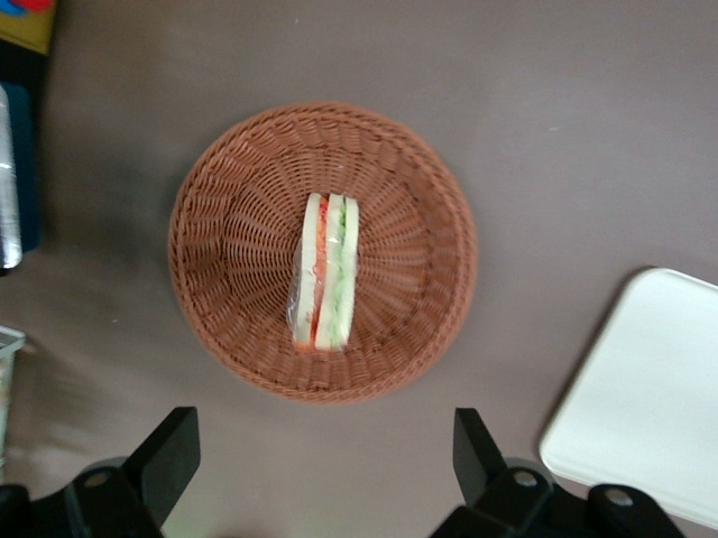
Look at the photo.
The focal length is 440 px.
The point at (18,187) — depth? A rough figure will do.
41 cm
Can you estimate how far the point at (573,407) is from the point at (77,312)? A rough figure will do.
58 cm
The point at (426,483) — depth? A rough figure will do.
53 cm
